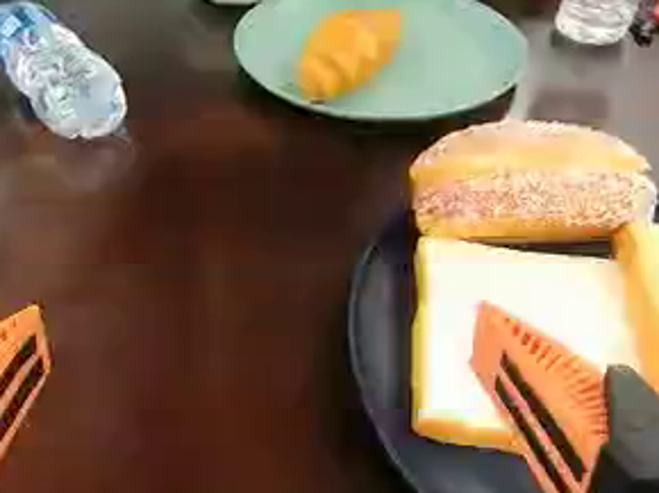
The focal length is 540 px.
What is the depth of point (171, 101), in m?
0.444
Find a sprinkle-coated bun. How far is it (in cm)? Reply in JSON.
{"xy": [532, 180], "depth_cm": 27.7}
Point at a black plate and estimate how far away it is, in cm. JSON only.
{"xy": [380, 373], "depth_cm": 25.7}
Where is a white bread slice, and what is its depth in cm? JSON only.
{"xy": [489, 271], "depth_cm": 27.9}
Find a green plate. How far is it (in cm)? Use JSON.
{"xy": [476, 80], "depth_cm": 44.7}
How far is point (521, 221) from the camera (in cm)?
28.1
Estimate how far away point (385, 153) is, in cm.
39.0
